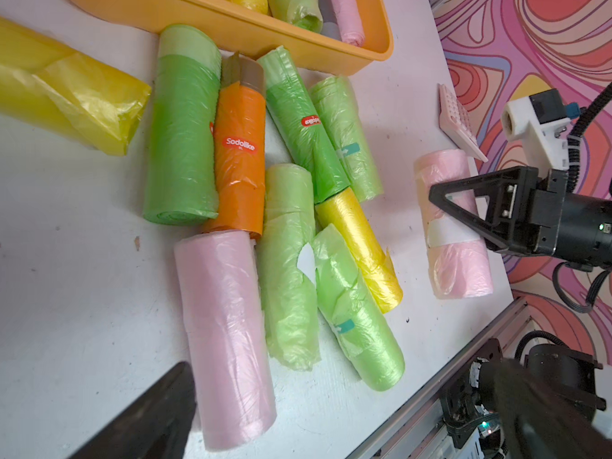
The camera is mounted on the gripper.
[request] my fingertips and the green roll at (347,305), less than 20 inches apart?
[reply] Yes
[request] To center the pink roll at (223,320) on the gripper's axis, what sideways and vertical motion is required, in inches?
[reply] To line the gripper up with the pink roll at (223,320) in its own frame, it should move 3.0 inches left and 2.5 inches down.
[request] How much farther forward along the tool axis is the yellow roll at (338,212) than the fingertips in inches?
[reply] Estimated 8.3 inches.
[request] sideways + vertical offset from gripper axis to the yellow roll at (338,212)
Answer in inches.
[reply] The gripper should go 0.1 inches left and 2.2 inches down.
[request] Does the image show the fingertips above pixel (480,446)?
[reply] Yes.
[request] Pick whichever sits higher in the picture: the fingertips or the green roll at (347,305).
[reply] In the picture, the green roll at (347,305) appears higher than the fingertips.
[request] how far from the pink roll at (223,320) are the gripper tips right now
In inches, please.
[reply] Around 5.2 inches to the pink roll at (223,320).
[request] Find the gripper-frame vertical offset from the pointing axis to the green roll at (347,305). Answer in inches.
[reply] The gripper's vertical error to the green roll at (347,305), expressed in its own frame, is 4.4 inches down.
